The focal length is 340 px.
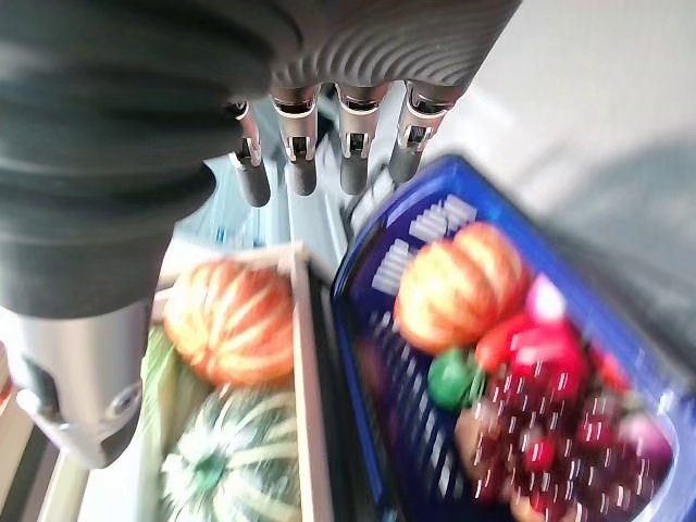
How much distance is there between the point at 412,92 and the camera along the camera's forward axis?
111 mm

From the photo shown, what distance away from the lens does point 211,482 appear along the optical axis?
0.41 meters

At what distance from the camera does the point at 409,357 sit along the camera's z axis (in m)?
0.59

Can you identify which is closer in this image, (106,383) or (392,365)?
(106,383)

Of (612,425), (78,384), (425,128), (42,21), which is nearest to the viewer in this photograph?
(42,21)

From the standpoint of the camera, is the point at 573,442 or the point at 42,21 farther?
the point at 573,442

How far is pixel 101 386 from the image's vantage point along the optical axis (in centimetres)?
6.4

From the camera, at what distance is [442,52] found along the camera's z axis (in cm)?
8.1

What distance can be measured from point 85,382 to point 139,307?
0.053 feet

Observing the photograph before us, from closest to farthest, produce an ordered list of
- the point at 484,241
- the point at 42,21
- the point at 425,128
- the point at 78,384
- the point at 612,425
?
1. the point at 42,21
2. the point at 78,384
3. the point at 425,128
4. the point at 612,425
5. the point at 484,241

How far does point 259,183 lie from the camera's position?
157 millimetres

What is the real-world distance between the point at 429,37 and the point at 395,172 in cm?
9.3

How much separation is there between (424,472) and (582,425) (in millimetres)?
185

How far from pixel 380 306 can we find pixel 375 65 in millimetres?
585

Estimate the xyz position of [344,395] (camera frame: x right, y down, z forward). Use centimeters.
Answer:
(1.7, 16.9, 48.8)

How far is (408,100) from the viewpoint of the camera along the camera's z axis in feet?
0.39

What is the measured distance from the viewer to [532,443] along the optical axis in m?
0.40

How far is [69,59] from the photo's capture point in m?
0.04

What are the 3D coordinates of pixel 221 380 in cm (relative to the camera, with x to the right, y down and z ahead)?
(-17.3, 16.3, 53.8)

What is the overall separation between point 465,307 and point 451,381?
115 millimetres

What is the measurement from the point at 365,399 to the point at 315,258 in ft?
0.95

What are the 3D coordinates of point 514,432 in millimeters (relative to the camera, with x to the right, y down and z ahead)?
(218, 187, 415)

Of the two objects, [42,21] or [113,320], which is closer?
[42,21]
